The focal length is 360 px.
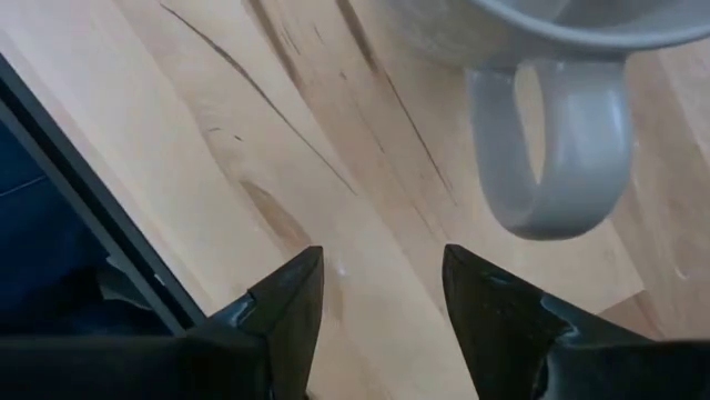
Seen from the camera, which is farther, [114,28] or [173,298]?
[173,298]

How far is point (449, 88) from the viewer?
154mm

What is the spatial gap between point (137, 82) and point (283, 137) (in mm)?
69

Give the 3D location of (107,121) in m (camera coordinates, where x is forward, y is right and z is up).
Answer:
(0.163, -0.114, 0.036)

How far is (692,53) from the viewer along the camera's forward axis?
148mm

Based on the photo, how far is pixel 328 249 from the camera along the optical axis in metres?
0.176

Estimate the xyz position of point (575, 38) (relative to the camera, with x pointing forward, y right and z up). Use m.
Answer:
(0.063, 0.039, 0.028)

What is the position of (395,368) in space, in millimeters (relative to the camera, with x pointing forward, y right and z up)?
(193, 22, -91)

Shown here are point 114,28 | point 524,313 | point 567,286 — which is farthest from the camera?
point 567,286

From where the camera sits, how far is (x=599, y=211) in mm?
74

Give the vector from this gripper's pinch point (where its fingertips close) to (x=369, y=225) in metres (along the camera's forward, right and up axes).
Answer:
(0.063, -0.004, 0.006)

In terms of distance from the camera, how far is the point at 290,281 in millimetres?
76

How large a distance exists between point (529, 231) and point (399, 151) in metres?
0.085

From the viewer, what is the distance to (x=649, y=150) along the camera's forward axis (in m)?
0.158

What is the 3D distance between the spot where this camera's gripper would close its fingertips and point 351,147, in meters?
0.069

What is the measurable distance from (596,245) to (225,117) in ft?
0.605

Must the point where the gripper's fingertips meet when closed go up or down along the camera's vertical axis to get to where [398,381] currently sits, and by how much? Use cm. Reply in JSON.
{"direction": "down", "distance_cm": 8.1}

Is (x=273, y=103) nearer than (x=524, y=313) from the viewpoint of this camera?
No

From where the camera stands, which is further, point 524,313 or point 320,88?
point 320,88

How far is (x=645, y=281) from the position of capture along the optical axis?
0.176 m

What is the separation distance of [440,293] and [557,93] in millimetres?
129

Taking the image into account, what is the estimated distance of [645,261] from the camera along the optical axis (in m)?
0.173

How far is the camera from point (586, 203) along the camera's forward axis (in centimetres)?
7.3

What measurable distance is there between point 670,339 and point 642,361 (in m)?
0.204

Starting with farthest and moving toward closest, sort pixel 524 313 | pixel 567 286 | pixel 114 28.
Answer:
pixel 567 286 → pixel 114 28 → pixel 524 313

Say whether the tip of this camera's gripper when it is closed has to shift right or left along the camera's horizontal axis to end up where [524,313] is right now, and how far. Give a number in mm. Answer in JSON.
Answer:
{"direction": "right", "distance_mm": 22}

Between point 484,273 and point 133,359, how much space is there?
0.072 m
